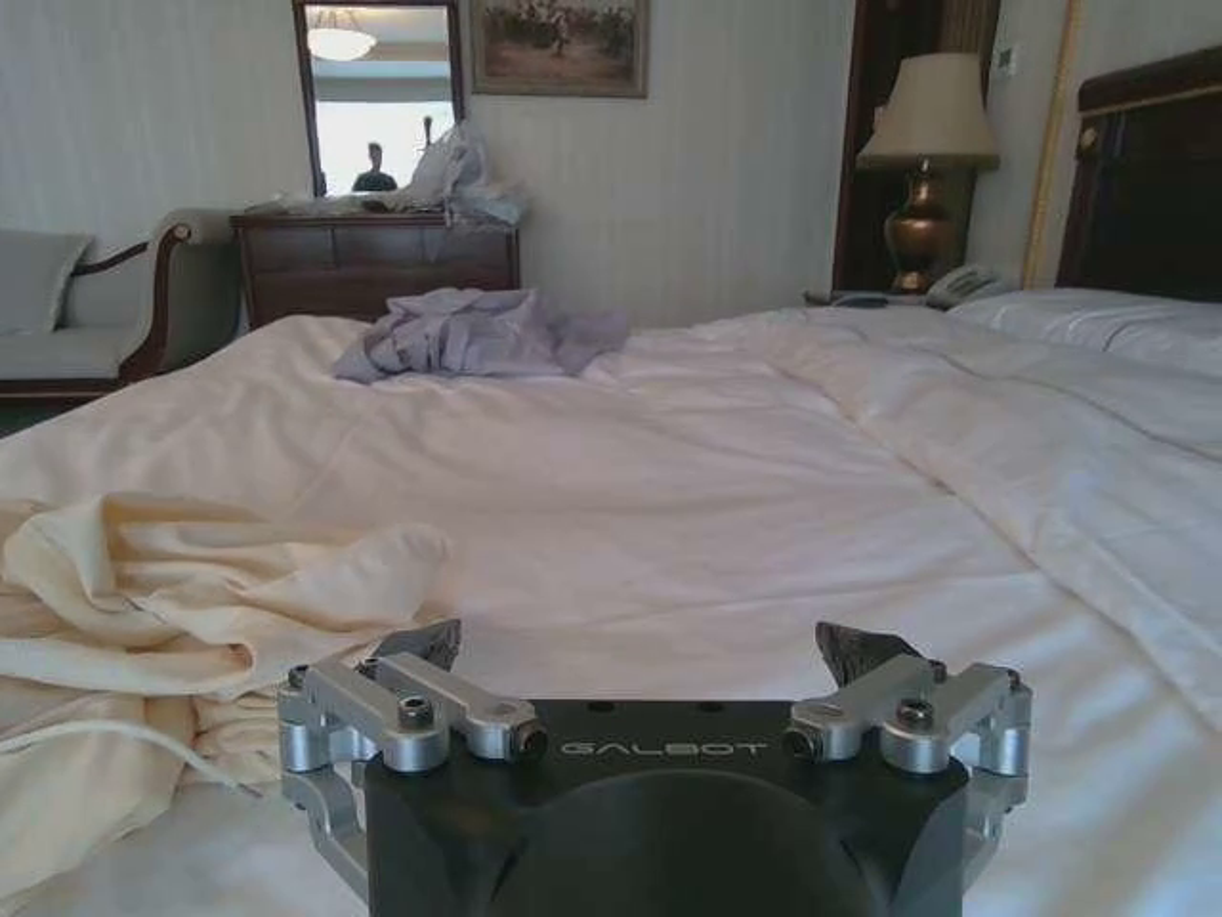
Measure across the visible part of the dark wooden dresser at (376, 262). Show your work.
Actual size ≈ 111.9 cm
Endpoints: (244, 271), (516, 254)
Size in the image = √((516 − 244)² + (271 − 254)²) = 273 px
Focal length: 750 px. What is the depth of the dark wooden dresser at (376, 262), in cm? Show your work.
Distance = focal length × actual size ÷ size in the image = 750 × 111.9 ÷ 273 = 307.4 cm
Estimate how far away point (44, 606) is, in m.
0.38
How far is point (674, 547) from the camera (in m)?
0.60
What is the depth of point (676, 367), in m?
1.30
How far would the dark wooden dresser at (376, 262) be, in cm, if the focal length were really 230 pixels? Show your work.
Distance = focal length × actual size ÷ size in the image = 230 × 111.9 ÷ 273 = 94.3 cm
